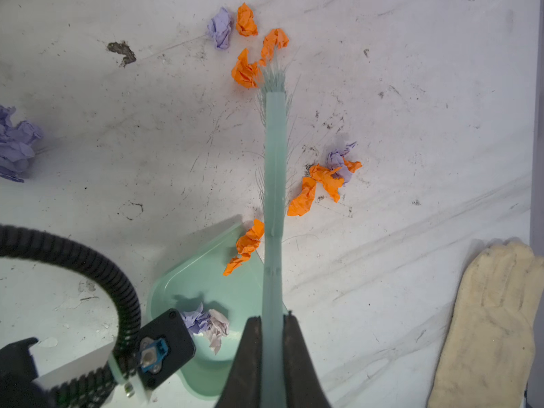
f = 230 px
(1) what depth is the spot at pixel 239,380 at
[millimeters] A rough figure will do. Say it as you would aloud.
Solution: sixty-five millimetres
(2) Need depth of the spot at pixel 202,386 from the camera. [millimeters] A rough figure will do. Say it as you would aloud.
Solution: two hundred forty-seven millimetres
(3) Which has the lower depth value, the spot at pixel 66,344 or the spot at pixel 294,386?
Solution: the spot at pixel 294,386
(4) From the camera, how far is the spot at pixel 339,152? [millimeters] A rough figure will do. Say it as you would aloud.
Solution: two hundred eighty-six millimetres
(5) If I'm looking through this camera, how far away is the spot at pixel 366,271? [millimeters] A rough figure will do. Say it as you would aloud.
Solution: three hundred six millimetres
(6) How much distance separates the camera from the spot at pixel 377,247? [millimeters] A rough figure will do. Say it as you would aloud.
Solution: three hundred eight millimetres
